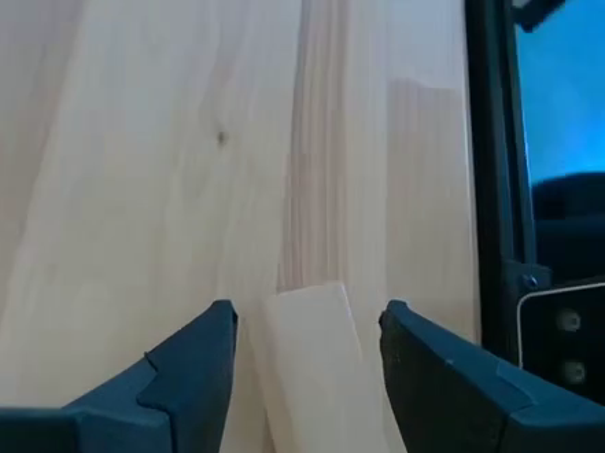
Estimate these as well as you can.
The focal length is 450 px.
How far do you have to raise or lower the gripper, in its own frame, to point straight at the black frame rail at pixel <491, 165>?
For the arm to point straight at the black frame rail at pixel <491, 165>, its up/down shift in the gripper's frame is 21 mm up.
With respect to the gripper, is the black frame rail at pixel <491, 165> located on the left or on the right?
Pretty sure it's right.
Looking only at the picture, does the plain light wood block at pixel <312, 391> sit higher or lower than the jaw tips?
The plain light wood block at pixel <312, 391> is lower in the picture.
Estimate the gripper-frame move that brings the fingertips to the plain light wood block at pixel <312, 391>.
It needs 6 mm right, 34 mm down and 20 mm forward.
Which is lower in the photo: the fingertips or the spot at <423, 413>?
In the photo, the spot at <423, 413> appears lower than the fingertips.
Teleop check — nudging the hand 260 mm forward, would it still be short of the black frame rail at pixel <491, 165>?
No
